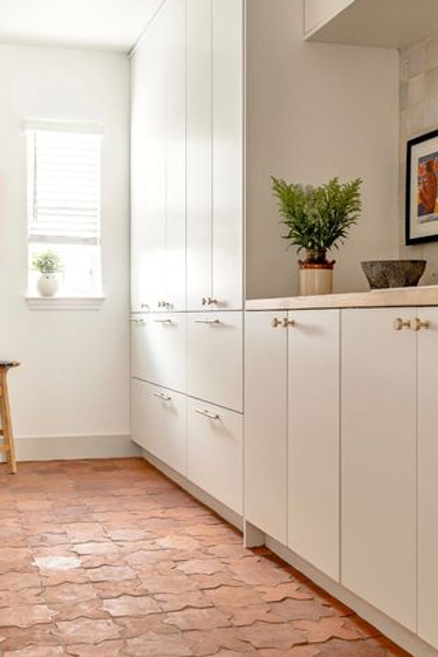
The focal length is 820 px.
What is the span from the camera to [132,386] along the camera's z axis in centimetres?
496

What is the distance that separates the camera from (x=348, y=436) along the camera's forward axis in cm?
222

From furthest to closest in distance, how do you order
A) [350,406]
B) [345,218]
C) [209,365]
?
[209,365] > [345,218] > [350,406]

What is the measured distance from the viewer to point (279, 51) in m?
3.02

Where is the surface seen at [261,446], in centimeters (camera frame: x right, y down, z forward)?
(15, 41, 284)

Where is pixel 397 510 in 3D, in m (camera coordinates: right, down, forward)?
(0.42, 0.43, 1.96)

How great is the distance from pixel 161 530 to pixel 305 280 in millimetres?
1151

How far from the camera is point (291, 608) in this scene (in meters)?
2.34

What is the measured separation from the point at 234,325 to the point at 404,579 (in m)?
1.36

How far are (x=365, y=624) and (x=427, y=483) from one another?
23.6 inches

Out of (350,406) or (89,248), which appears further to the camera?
(89,248)

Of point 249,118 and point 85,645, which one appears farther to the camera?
point 249,118

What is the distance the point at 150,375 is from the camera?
4.46 m

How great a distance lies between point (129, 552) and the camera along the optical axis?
2.88m

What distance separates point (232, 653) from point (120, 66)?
389 centimetres

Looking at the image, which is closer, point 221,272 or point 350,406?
point 350,406

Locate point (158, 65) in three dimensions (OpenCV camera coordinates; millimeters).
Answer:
(-314, -1367, 4251)

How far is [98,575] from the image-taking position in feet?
8.58

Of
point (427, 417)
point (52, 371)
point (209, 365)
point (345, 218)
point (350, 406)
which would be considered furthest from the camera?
point (52, 371)

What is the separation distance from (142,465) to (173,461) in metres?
0.75

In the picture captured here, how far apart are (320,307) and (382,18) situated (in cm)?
114

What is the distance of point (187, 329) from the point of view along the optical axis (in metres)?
3.71

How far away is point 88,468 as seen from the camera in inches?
179
